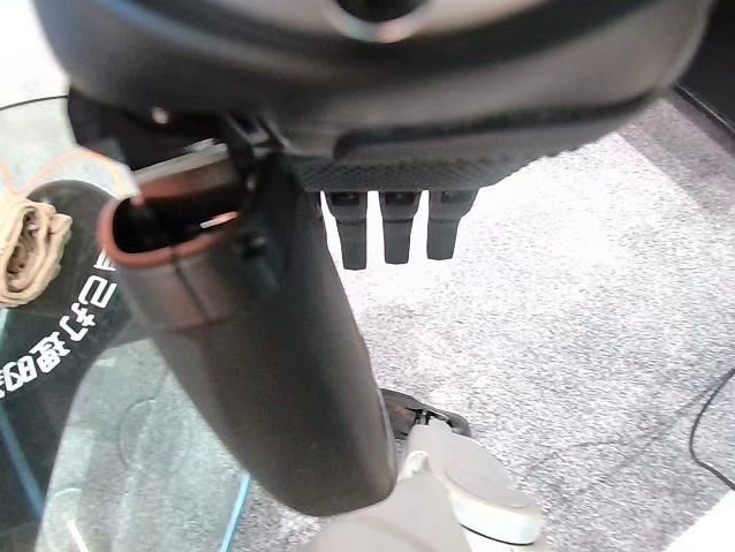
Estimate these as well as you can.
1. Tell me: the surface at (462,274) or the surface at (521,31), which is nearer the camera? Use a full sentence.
From the camera's viewpoint, the closer of the surface at (462,274) and the surface at (521,31) is the surface at (521,31).
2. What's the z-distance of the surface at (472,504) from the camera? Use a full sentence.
The z-distance from the camera to the surface at (472,504) is 8.8 inches.
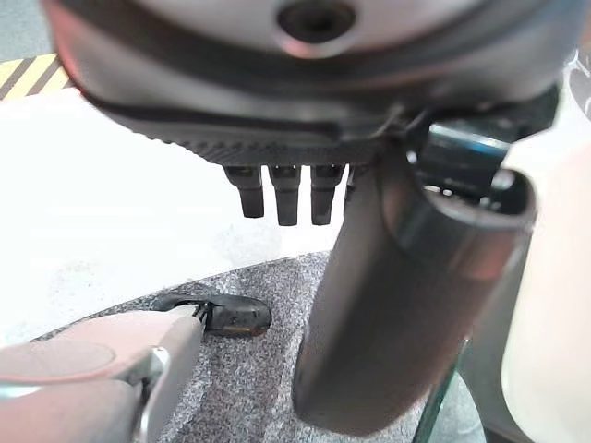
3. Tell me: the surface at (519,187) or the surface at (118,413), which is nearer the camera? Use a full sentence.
From the camera's viewpoint, the closer of the surface at (519,187) and the surface at (118,413) is the surface at (519,187).
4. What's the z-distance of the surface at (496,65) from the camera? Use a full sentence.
The z-distance from the camera to the surface at (496,65) is 1.9 inches.
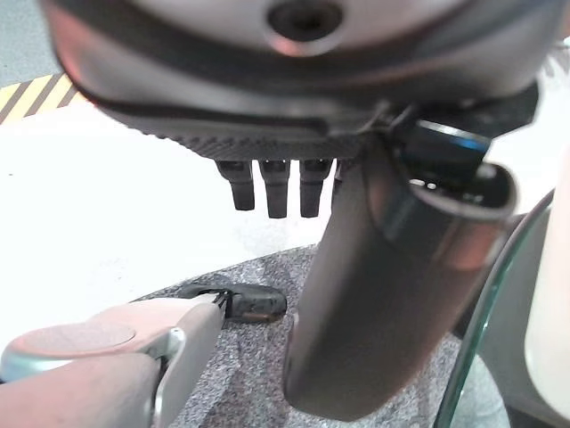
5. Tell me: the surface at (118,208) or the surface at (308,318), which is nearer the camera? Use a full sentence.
From the camera's viewpoint, the closer of the surface at (118,208) and the surface at (308,318) is the surface at (308,318).
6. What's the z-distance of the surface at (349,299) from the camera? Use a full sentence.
The z-distance from the camera to the surface at (349,299) is 2.9 inches.
